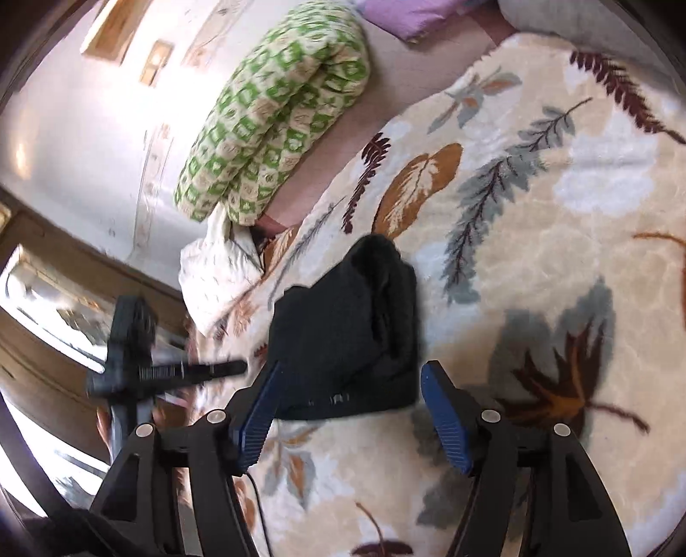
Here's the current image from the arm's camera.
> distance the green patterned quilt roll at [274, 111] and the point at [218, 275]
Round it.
44 cm
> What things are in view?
A folded black cloth, a leaf-patterned blanket, a rolled green and white quilt, a white cloth, a purple cloth item and black gripper jaws are in view.
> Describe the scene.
A wide-angle view looks down on a bed covered with a cream blanket printed with brown and grey leaves. A folded black cloth lies on it, just ahead of a black gripper with blue pads. Other bedding is piled near a pale wall, and another black device is at the left.
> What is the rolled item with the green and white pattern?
A rolled-up quilt
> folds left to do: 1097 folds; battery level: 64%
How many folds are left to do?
There are 1097 folds left to do.
